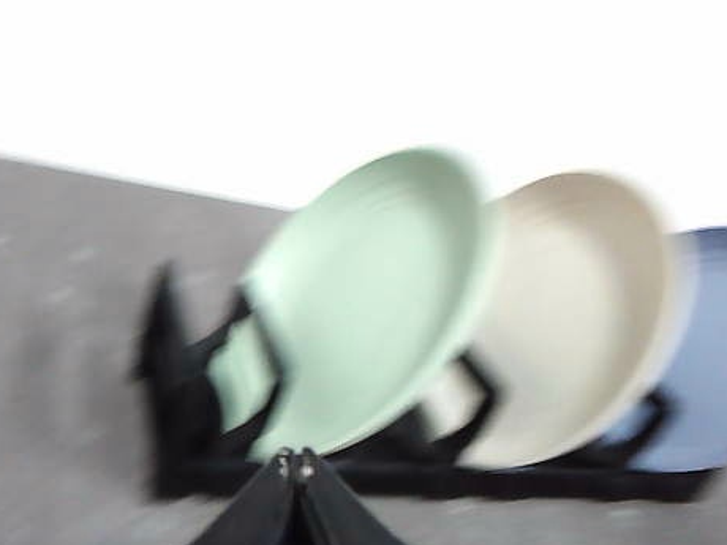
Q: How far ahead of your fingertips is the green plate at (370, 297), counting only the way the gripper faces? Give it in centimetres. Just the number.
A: 28.5
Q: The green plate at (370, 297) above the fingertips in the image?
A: yes
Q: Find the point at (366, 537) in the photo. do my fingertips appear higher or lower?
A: higher
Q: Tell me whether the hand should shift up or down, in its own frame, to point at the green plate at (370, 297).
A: down
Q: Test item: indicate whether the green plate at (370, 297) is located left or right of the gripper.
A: right
